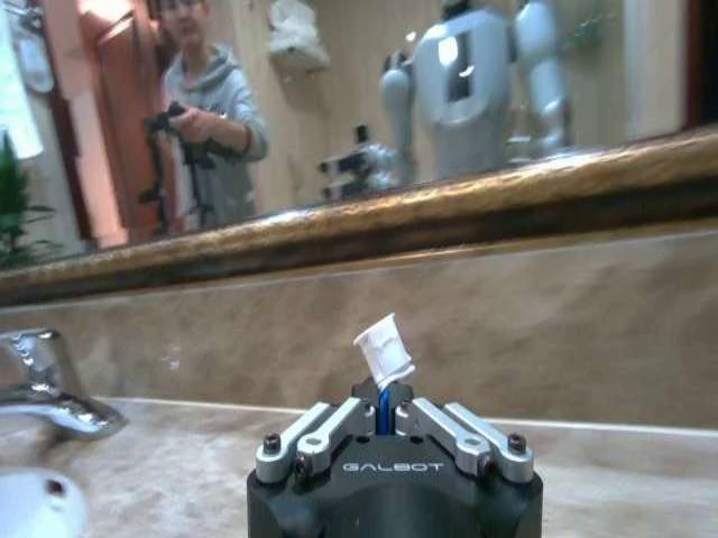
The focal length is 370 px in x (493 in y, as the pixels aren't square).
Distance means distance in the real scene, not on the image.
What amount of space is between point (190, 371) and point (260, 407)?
11.9 cm

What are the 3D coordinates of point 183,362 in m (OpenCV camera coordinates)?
(-0.248, 0.090, 0.509)

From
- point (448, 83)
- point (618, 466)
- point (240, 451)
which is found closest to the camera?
point (618, 466)

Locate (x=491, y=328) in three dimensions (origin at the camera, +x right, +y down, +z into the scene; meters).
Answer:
(0.123, 0.037, 0.344)

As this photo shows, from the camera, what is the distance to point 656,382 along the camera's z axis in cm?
30.0

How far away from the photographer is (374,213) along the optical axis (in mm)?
355

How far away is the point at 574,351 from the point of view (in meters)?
0.320

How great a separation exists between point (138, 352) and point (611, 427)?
59.7 centimetres

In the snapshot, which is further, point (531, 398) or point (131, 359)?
point (131, 359)

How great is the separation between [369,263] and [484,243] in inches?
4.50

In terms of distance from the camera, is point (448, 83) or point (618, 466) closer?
point (618, 466)

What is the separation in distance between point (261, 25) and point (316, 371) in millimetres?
1488

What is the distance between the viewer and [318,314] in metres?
0.412

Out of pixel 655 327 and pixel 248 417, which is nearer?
pixel 655 327

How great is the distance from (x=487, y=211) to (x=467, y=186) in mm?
24

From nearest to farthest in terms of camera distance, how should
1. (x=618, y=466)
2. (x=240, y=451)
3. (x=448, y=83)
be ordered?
(x=618, y=466), (x=240, y=451), (x=448, y=83)

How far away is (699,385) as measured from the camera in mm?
289

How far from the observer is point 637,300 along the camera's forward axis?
29.6cm

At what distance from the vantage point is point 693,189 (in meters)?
0.266

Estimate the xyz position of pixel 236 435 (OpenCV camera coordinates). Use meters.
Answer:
(-0.146, 0.140, 0.426)

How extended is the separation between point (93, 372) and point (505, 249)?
638 millimetres

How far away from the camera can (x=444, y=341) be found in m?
0.362

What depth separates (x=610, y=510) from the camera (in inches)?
9.85
